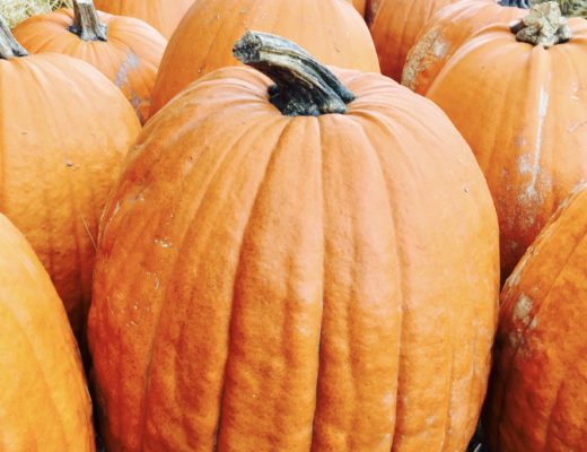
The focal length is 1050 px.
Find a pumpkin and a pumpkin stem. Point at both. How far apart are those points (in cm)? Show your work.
Pumpkin: pixel (295, 267), depth ≈ 68.5 cm
Pumpkin stem: pixel (292, 76), depth ≈ 73.5 cm
Difference across the image ≈ 13.2 cm
Depth difference = 73.5 - 68.5 = 5.0 cm
Total distance = sqrt(difference across the image^2 + depth difference^2) = sqrt(13.2^2 + 5.0^2) = 14.1 cm
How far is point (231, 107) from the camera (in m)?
0.744
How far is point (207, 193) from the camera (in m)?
0.708
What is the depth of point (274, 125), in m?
0.728
